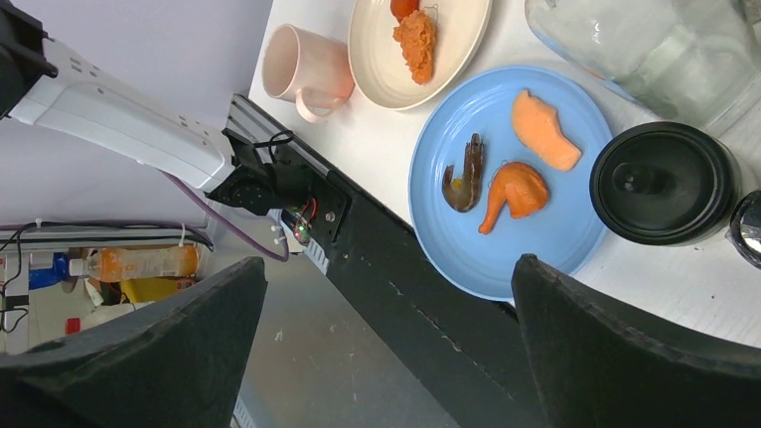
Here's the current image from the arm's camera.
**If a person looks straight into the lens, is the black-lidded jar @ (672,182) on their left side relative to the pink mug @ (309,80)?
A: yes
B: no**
A

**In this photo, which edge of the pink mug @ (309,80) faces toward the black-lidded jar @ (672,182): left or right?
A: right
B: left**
A

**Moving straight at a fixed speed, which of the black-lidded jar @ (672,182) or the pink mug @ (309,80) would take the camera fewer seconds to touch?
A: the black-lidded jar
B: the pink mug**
A

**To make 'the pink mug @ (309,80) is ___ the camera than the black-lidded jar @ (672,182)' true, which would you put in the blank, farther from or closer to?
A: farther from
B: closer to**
A

